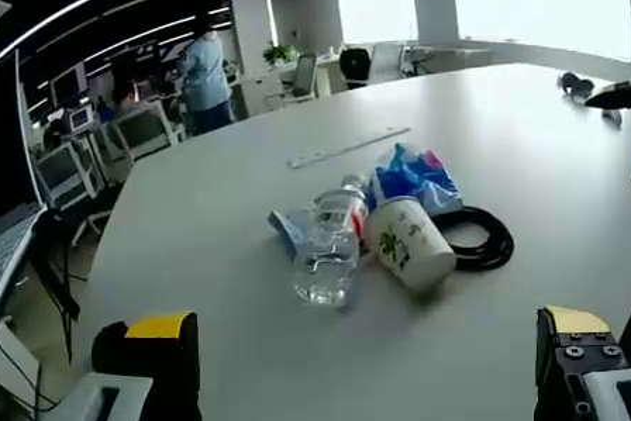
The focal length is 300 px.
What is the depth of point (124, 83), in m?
1.833
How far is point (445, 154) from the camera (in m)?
0.546
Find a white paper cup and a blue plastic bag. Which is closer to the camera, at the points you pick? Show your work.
White paper cup: pixel (406, 240), depth: about 26.6 cm
Blue plastic bag: pixel (406, 165), depth: about 41.3 cm
Depths: 26.6 < 41.3
Closer: white paper cup
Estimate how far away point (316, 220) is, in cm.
30.6
